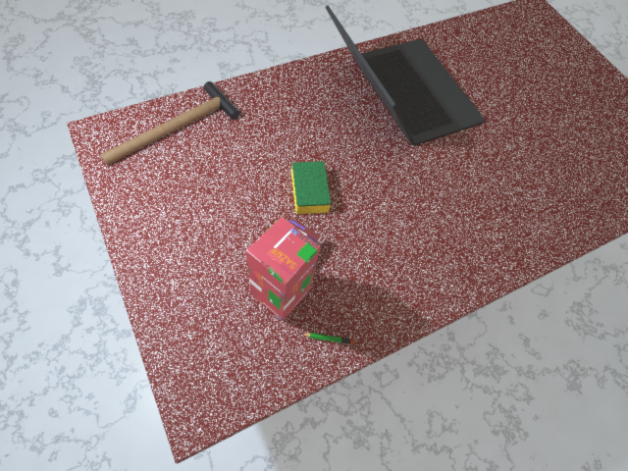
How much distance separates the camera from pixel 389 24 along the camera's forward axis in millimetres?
2262

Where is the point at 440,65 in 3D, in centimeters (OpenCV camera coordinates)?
(32.7, -44.1, 113.1)

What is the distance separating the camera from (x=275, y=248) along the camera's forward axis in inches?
25.62

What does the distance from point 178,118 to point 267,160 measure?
21.6 centimetres

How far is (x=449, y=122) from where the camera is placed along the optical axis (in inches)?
41.02

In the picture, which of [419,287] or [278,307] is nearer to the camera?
[278,307]

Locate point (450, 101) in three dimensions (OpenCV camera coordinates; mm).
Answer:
(337, -330, 1075)

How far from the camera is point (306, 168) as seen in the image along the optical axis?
913 mm

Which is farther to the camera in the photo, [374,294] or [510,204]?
[510,204]

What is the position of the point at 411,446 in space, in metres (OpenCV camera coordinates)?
(0.302, 0.654, 1.350)

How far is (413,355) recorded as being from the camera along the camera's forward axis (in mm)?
1481

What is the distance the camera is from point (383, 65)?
3.649ft

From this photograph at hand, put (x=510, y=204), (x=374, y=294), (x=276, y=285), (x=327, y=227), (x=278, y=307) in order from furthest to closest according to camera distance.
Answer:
(x=510, y=204) > (x=327, y=227) > (x=374, y=294) > (x=278, y=307) > (x=276, y=285)

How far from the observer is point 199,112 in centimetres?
97.5

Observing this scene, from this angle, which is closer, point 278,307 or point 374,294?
point 278,307

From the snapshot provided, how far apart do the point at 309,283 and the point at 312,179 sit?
237 millimetres

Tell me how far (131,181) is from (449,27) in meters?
0.95

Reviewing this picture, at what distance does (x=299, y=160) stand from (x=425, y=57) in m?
0.47

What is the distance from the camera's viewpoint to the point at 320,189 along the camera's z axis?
2.926ft

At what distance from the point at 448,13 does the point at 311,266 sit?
2193 mm

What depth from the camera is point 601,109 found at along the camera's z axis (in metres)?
1.13

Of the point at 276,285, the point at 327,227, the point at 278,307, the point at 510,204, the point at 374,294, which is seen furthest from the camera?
the point at 510,204

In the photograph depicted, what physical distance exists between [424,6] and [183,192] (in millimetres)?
2045
